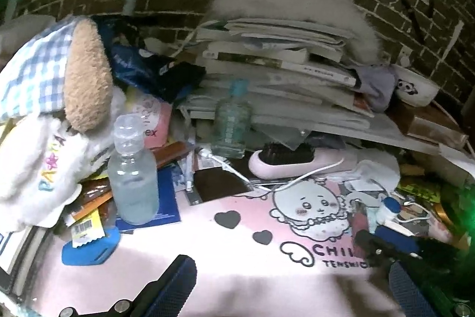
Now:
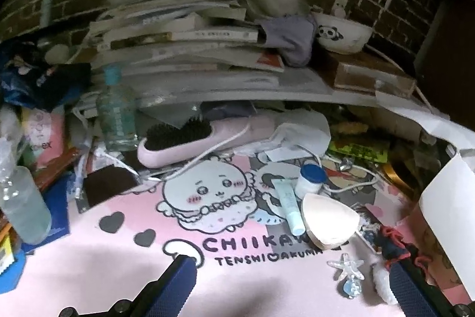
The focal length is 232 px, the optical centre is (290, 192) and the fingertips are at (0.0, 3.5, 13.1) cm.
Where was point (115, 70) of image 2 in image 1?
[242, 84]
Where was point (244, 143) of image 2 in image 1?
[334, 171]
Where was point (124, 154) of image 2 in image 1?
[229, 160]
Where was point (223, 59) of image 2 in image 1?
[327, 97]
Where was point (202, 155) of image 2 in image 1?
[304, 175]
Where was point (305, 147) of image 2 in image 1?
[378, 182]
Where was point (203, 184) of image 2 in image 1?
[307, 200]
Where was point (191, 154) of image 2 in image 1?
[297, 174]
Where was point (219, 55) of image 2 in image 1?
[323, 92]
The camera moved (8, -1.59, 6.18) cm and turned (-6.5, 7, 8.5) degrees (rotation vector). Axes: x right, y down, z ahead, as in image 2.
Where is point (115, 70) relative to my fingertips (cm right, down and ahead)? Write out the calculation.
In image 1: (242, 84)
Lens distortion: too large to triangulate
Depth ~ 16.7 cm
Right of the camera ~ -18.7 cm
Down from the camera ~ -13.1 cm
From the fingertips = (right, down, depth) - fingertips = (-18.7, -13.1, 16.7) - (0.0, 3.5, 13.1) = (-18.7, -16.6, 3.6) cm
Between the fingers? no
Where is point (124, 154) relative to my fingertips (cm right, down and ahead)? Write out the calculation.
In image 1: (229, 160)
Lens distortion: too large to triangulate
Depth ~ 23.2 cm
Right of the camera ~ -20.8 cm
Down from the camera ~ -4.8 cm
From the fingertips = (right, down, depth) - fingertips = (-20.8, -4.8, 23.2) - (0.0, 3.5, 13.1) = (-20.8, -8.3, 10.1) cm
Between the fingers? no
